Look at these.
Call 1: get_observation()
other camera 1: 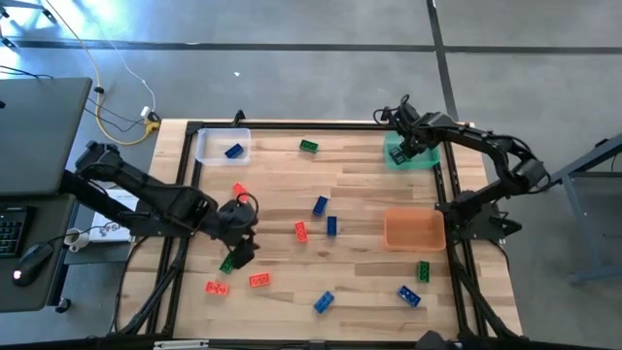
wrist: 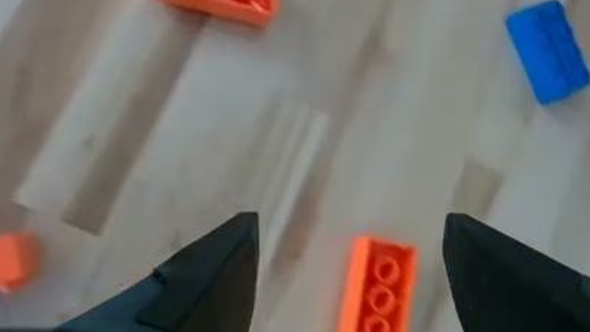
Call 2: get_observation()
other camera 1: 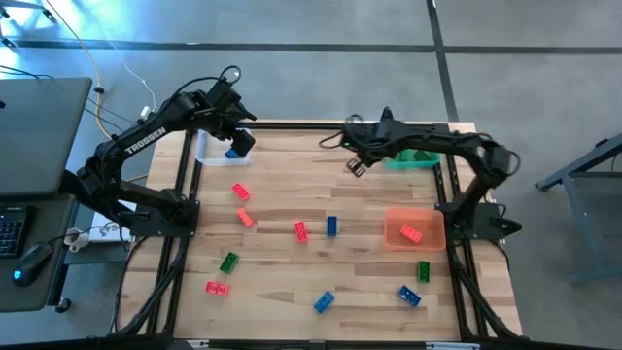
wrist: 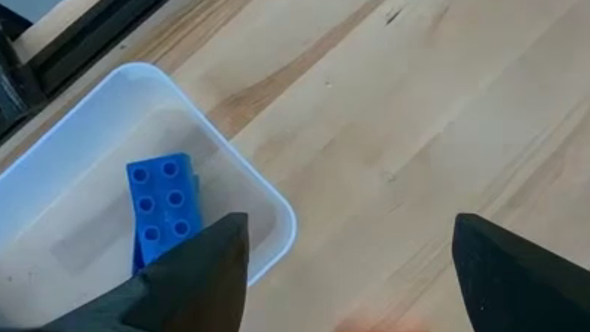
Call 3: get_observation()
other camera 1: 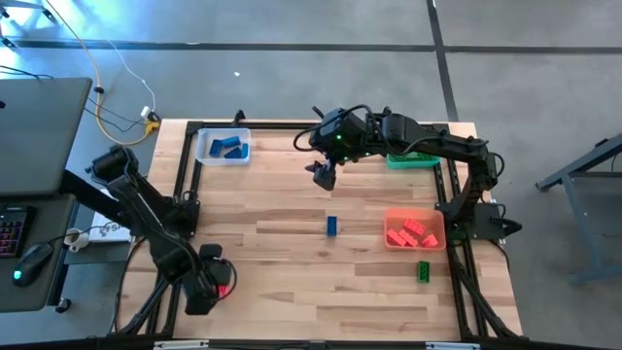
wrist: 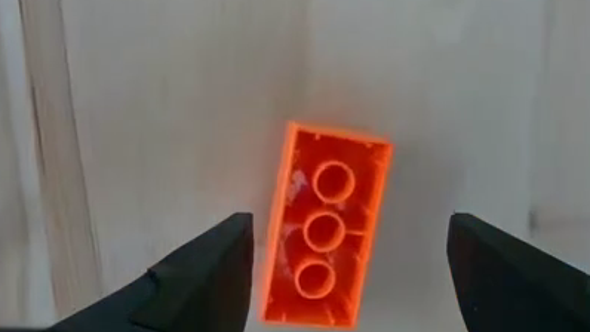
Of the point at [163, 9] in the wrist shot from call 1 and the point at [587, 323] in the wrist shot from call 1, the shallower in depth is the point at [587, 323] in the wrist shot from call 1.
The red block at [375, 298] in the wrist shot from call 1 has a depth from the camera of 11 inches.
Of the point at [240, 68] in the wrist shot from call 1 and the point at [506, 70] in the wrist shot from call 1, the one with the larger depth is the point at [506, 70] in the wrist shot from call 1.
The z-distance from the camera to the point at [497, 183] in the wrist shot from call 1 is 12 inches.
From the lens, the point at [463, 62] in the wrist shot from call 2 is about 12 inches away.
